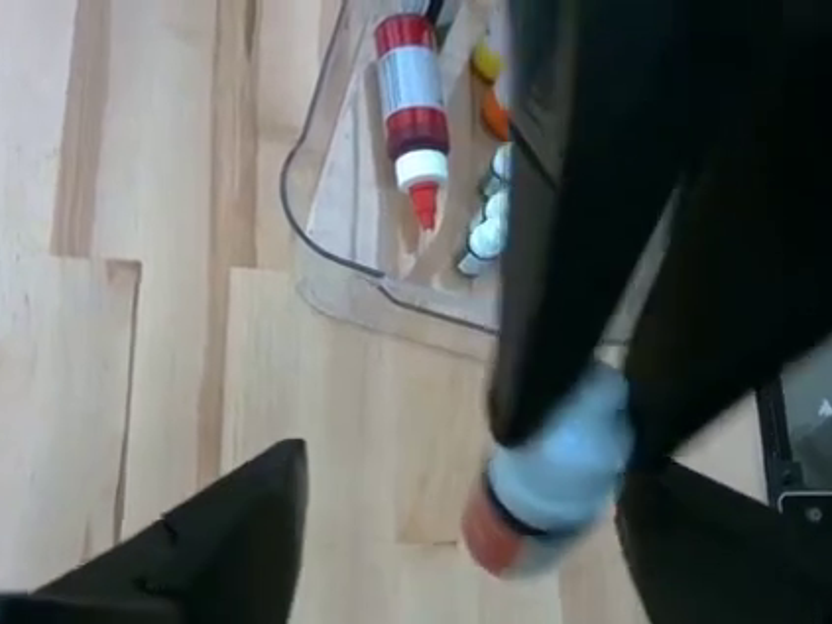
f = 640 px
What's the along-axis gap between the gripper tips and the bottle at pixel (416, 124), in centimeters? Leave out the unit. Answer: 26.1
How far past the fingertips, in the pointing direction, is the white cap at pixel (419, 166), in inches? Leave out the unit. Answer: 10.0
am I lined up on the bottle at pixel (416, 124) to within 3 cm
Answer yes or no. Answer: No
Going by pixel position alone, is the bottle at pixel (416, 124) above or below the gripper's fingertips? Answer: Above
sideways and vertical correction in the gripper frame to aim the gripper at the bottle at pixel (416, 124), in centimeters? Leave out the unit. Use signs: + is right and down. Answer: -0.8, -5.7
